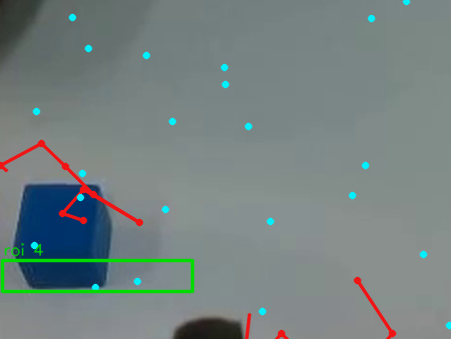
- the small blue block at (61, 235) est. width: 0.038 m
